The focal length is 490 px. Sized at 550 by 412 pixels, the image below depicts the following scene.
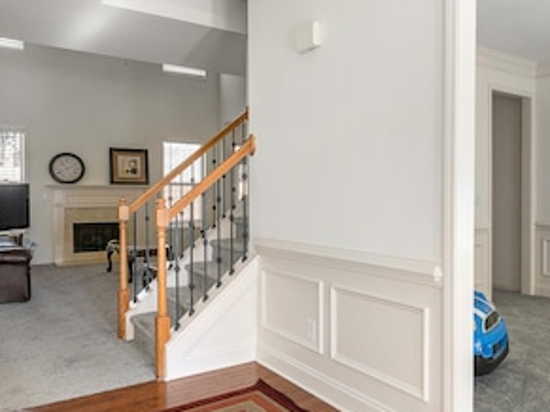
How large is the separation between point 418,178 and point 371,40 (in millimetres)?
794

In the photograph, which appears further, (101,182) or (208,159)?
(101,182)

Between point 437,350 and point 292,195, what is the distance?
1406mm

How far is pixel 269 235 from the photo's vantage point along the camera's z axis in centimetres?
342

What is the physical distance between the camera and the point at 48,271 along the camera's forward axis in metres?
7.95

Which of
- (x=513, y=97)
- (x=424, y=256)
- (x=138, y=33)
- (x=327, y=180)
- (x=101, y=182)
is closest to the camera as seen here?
(x=424, y=256)

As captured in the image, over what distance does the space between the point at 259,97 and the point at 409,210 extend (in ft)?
5.48

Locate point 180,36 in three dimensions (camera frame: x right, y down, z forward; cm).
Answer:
(-77, -145, 438)

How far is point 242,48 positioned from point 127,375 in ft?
9.82

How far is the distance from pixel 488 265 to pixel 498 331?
2.30 meters

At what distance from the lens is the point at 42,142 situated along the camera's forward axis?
871 centimetres

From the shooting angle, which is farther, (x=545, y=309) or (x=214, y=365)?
(x=545, y=309)

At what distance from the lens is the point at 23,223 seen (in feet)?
26.5

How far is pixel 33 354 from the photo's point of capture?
383 cm

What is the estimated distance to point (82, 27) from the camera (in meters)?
4.37

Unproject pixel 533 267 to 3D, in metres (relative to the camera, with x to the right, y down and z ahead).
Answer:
(3.10, 0.73, 5.51)

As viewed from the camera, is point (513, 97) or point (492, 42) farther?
point (513, 97)

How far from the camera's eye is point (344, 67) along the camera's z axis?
2.69 m

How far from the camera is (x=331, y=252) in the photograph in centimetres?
276

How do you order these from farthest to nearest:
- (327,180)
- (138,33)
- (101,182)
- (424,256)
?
(101,182)
(138,33)
(327,180)
(424,256)

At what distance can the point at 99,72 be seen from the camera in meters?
9.07

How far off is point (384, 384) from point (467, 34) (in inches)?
66.7

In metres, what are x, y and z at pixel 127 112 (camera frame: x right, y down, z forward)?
(-2.55, -1.68, 9.26)
